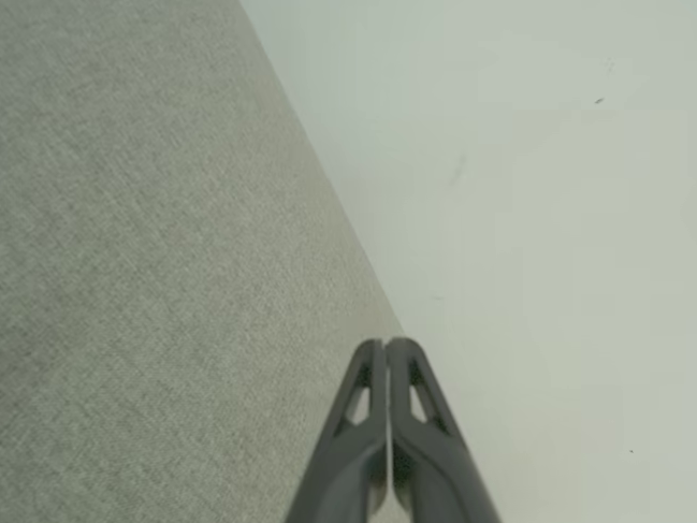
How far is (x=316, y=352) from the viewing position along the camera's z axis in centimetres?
27.0

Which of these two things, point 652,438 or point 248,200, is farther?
point 652,438

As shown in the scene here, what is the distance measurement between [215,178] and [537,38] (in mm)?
409

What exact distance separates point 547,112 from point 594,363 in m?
0.362

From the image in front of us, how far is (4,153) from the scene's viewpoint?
14.9 centimetres

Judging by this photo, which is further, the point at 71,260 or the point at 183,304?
the point at 183,304

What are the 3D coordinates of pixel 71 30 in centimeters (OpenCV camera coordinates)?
(-9.6, -8.0, 18.7)

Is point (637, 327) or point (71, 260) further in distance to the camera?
point (637, 327)

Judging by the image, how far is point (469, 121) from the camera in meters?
0.564

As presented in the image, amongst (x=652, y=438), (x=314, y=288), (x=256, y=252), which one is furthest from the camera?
(x=652, y=438)

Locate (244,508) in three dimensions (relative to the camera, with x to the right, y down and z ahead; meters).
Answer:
(-0.038, 0.089, 0.190)

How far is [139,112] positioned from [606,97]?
481 millimetres

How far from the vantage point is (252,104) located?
0.302m

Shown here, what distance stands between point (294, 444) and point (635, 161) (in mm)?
500

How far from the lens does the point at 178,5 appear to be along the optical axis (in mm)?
260

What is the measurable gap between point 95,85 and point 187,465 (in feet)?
0.442

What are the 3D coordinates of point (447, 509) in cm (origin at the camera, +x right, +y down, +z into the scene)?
(1.2, 3.1, 6.4)

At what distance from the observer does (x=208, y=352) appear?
7.78 inches

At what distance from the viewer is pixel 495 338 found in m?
0.711

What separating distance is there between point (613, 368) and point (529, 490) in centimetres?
29.9

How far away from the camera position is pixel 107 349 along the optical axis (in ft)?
0.526

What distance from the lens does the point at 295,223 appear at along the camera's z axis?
29.9 cm

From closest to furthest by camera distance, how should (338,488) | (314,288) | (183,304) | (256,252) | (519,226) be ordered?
(338,488) < (183,304) < (256,252) < (314,288) < (519,226)
